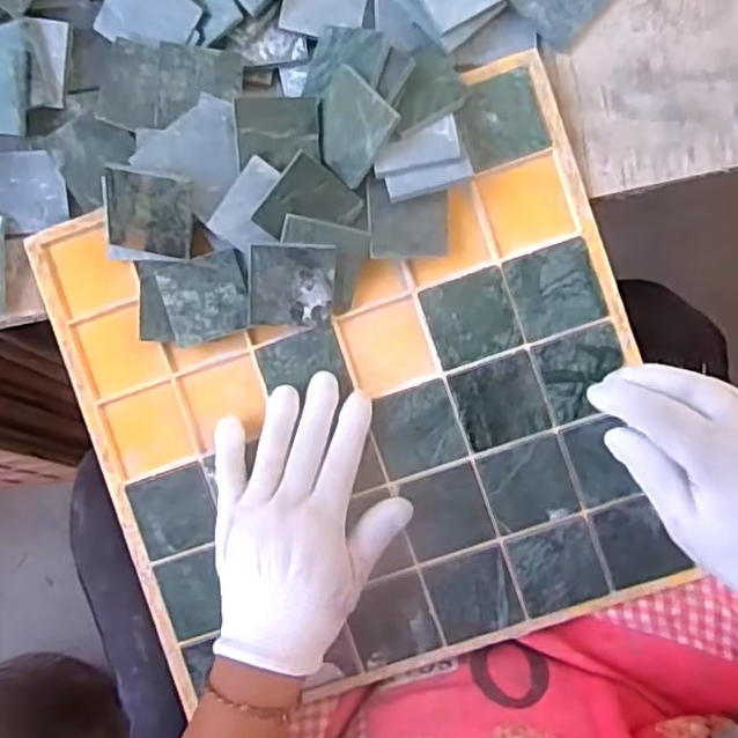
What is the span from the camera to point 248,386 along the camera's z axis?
0.45m

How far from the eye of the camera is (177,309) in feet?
1.45

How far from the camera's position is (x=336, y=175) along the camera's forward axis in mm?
416

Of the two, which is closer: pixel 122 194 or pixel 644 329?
pixel 122 194

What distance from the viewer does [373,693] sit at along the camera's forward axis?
44.6 cm

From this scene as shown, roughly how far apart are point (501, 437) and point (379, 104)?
0.670 feet

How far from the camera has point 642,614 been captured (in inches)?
16.67

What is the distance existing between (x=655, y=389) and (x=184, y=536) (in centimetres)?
29.2

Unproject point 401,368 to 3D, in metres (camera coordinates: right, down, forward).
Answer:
(0.020, 0.000, 0.439)

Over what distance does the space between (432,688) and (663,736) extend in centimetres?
13.0

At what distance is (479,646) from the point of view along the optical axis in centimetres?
43.5

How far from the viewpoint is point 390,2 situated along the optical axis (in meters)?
0.44

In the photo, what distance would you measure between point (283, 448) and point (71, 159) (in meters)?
0.23

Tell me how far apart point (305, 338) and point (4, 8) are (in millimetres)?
271

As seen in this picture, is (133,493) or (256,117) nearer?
(256,117)

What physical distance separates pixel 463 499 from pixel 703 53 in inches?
11.93

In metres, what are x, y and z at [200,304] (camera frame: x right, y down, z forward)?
(-0.103, -0.039, 0.439)

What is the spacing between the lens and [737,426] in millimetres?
319

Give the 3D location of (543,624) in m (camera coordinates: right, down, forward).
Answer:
(0.105, 0.154, 0.432)

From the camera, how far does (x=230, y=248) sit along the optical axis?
0.43 metres
